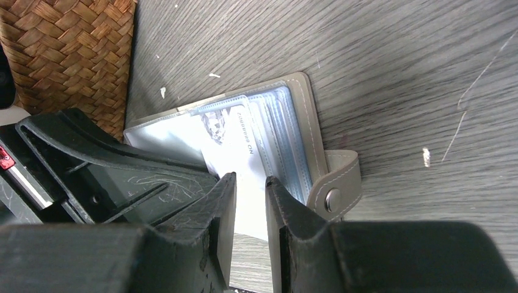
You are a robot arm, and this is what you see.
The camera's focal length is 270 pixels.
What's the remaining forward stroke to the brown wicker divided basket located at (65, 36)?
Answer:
approximately 8.1 centimetres
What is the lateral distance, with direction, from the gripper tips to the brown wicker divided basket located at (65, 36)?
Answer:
11.8 centimetres left
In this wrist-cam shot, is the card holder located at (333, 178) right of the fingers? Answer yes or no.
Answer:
yes
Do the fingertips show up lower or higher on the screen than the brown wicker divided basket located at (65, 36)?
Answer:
lower
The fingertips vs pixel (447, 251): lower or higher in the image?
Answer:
higher
